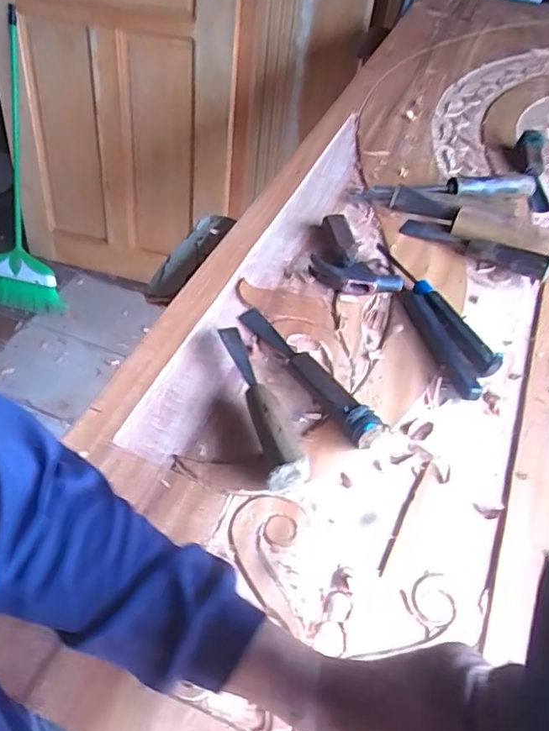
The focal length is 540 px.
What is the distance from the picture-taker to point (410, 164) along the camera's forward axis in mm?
887

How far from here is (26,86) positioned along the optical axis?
5.570 ft

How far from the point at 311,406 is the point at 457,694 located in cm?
31.8

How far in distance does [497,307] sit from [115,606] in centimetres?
56.2

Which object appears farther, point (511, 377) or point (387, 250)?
point (387, 250)

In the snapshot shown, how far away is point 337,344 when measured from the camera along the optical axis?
61.8 cm

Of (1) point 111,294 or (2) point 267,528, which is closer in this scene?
(2) point 267,528

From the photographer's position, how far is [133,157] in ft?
5.87

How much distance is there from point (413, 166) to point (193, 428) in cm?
59.8

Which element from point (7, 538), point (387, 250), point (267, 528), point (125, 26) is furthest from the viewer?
point (125, 26)

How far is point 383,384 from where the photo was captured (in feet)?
1.91

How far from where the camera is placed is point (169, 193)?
5.858 feet

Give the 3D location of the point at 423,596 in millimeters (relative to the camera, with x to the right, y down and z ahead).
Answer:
(121, 188, 434)

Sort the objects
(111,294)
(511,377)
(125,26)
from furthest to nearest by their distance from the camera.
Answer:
(111,294) > (125,26) > (511,377)

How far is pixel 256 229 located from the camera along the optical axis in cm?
74.5

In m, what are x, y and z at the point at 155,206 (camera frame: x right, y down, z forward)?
(-0.401, -0.535, 1.836)

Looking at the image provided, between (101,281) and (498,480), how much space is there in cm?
176.1

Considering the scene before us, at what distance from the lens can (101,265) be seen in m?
2.02

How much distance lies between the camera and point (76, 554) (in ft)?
1.08

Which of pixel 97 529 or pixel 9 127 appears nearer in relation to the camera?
pixel 97 529

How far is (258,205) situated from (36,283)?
1296 millimetres

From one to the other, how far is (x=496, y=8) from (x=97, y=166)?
4.078 feet

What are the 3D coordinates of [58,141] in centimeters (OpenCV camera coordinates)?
(-71.8, -74.2, 180.5)
